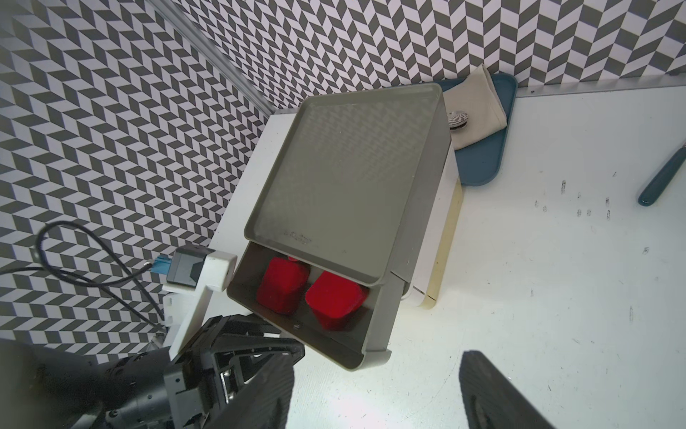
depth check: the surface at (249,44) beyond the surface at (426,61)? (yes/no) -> Yes
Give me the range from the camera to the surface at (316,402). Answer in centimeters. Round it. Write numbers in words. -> Forty centimetres
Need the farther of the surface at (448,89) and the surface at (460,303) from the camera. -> The surface at (448,89)
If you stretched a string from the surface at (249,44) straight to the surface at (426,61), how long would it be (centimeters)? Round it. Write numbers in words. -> Forty-two centimetres
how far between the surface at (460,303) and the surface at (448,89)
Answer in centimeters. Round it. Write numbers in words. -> Thirty-eight centimetres
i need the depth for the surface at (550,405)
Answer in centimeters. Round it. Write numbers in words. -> Twenty-eight centimetres
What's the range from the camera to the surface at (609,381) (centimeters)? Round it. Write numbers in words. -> Twenty-seven centimetres
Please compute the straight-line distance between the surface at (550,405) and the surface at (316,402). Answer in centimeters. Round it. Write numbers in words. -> Thirty-three centimetres
